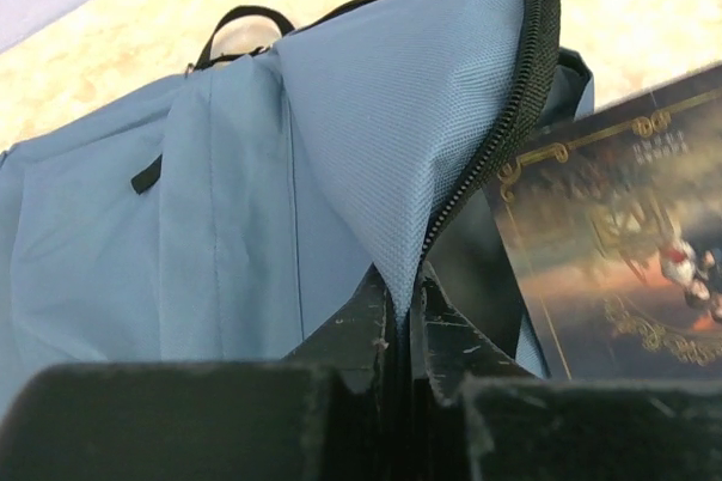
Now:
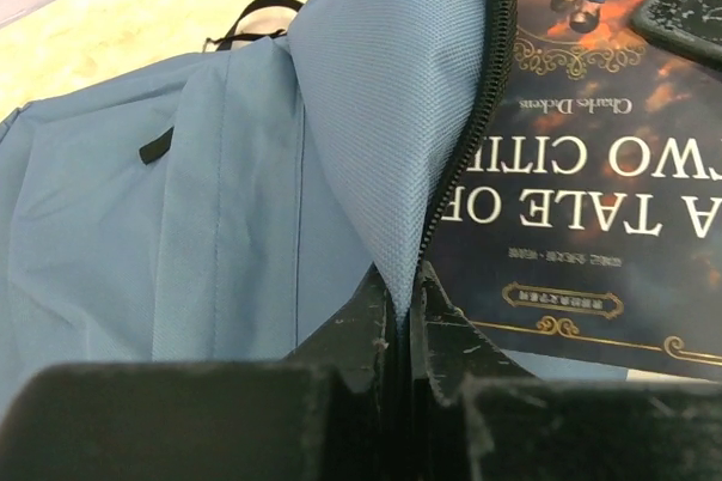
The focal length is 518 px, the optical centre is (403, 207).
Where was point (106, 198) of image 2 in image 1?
[105, 236]
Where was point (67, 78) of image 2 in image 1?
[66, 104]
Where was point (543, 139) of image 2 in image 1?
moved
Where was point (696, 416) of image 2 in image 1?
on the gripper
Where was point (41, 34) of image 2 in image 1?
[39, 58]
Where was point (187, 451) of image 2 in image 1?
on the gripper
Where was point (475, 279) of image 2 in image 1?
hidden
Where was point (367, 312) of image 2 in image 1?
on the gripper
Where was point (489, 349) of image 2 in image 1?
on the gripper
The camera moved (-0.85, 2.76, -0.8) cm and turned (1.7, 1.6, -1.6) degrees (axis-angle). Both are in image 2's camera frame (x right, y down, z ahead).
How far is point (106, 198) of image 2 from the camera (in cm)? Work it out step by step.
In image 1: (105, 236)
Lens distortion: small
With the camera's turn undone = (105, 236) rotated by (-1.7, -1.6, 1.6) degrees = (84, 243)
Shift in y = 243 - 198 = 45 px
Pixels from centre = 243 - 207 = 36 px
Depth = (focal length * move down - pixels from centre * move ahead) / shift = (518 * 2.76 - 36 * (-0.8)) / 45 = (1429.68 - (-28.8)) / 45 = 1458.48 / 45 = 32.4 cm
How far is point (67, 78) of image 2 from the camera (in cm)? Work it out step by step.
In image 1: (66, 104)
Lens distortion: small
With the camera's turn undone = (66, 104) rotated by (-1.7, -1.6, 1.6) degrees = (50, 108)
Shift in y = 108 - 78 = 30 px
Pixels from centre = 108 - 207 = -99 px
Depth = (focal length * move down - pixels from centre * move ahead) / shift = (518 * 2.76 - (-99) * (-0.8)) / 30 = (1429.68 - 79.2) / 30 = 1350.48 / 30 = 45.0 cm
